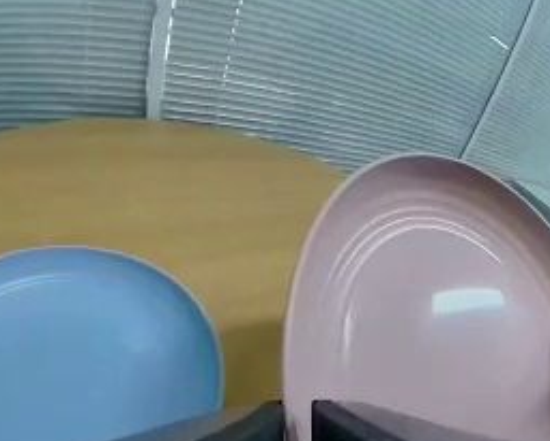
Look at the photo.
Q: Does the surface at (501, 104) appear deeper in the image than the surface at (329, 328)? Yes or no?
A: Yes.
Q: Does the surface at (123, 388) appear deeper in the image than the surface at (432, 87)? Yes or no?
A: No.
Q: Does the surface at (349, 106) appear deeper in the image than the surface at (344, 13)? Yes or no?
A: Yes.
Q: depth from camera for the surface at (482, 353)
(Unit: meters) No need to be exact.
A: About 0.15 metres.
